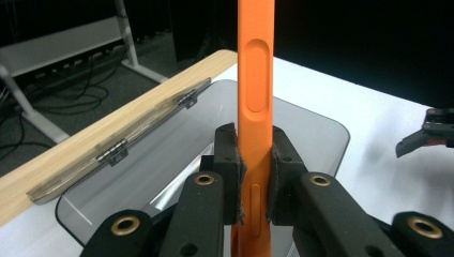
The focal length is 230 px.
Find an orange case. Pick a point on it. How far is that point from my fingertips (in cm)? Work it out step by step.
Where the fingertips would meet: pixel (246, 144), depth ≈ 11.4 cm
Orange case: pixel (255, 80), depth ≈ 8.4 cm
Ahead = object depth - fingertip depth = 8.4 - 11.4 = -3.0 cm
Right of the fingertips ≈ 0.1 cm
Down from the fingertips ≈ -2.5 cm
Distance = sqrt(ahead^2 + right^2 + down^2) = sqrt((-3.0)^2 + 0.1^2 + (-2.5)^2) = 3.9 cm
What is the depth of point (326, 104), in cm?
44.1
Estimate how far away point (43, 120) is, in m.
1.424
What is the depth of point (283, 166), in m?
0.079
